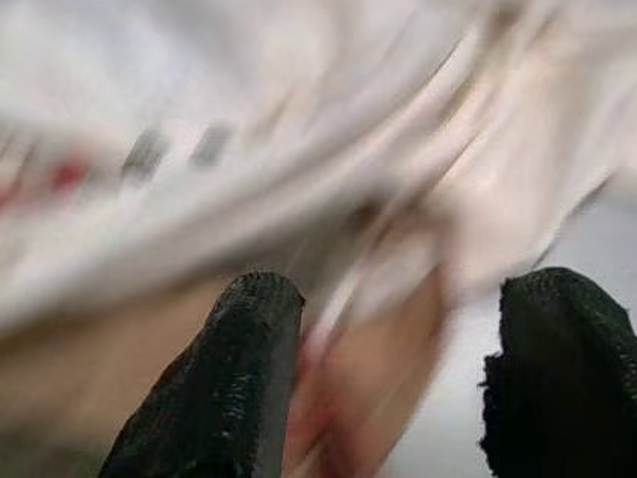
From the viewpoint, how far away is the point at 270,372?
0.242 feet

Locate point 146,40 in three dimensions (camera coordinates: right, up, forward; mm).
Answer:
(-78, 90, 278)

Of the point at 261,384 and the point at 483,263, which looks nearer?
the point at 261,384

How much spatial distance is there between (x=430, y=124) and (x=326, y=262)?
0.265 ft

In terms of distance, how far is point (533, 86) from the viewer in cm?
26.9

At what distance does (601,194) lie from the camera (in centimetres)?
23.3

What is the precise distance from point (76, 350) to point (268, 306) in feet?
0.258

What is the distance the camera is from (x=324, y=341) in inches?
6.66

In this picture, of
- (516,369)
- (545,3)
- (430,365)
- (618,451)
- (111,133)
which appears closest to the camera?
(618,451)

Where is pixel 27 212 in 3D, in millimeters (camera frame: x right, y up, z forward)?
(-86, 8, 184)

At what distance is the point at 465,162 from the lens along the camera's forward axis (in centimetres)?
22.6

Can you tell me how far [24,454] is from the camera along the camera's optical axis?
5.33 inches

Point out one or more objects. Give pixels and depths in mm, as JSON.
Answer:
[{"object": "cream shirt", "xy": [324, 102], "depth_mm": 243}]

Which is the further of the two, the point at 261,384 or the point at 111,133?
the point at 111,133

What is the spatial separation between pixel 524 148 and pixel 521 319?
162 millimetres

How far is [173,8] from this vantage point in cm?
29.8

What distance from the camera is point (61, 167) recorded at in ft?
0.713
